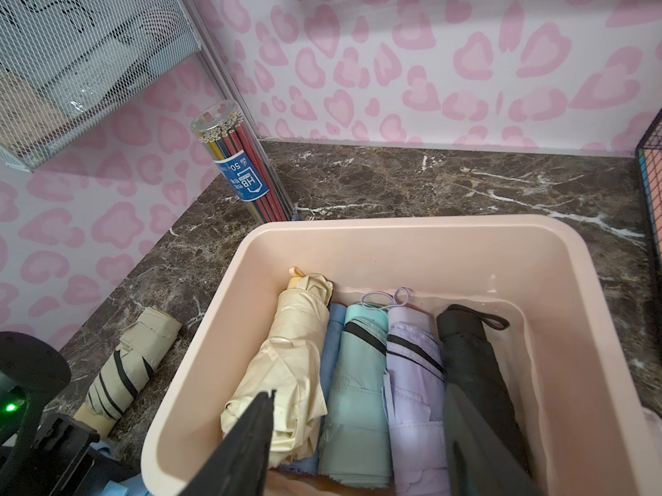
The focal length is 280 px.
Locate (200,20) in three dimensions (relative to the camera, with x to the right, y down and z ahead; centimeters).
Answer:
(-26.5, -43.4, 58.2)

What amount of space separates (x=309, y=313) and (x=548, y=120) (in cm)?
46.9

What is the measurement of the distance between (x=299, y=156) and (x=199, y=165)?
0.834ft

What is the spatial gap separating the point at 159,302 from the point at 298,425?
39.9cm

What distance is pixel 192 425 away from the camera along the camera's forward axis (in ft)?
0.722

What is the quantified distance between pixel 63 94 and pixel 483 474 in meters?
0.588

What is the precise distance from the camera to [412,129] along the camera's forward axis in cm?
55.0

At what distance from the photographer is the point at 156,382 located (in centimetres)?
40.4

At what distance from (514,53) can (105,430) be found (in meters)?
0.734

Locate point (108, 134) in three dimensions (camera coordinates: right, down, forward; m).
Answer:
(-0.417, -0.199, 0.541)

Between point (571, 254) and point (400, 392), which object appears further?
point (400, 392)

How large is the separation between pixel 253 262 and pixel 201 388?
0.115 m

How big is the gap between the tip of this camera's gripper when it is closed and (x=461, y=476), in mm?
34

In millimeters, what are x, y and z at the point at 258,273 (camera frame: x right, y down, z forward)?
(-76, 25, 301)

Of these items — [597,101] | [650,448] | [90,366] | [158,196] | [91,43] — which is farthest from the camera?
[158,196]

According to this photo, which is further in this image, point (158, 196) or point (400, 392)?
point (158, 196)

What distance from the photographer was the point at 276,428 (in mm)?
205

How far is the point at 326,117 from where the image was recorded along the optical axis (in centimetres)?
63.1

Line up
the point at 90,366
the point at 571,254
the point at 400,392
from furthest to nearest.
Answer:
the point at 90,366
the point at 400,392
the point at 571,254

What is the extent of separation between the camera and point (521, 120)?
44.6cm

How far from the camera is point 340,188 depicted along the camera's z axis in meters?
0.530

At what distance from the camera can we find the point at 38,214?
19.07 inches

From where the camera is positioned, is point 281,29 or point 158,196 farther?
point 158,196

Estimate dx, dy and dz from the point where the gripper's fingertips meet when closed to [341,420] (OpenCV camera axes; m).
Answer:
(0.001, 0.095, 0.157)

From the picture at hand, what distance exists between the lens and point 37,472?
0.711 feet

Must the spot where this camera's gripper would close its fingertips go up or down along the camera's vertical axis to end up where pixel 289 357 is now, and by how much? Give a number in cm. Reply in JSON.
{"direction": "down", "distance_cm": 3.6}

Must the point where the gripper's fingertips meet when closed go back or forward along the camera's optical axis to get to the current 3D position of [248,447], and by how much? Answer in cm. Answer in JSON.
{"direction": "back", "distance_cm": 1.8}
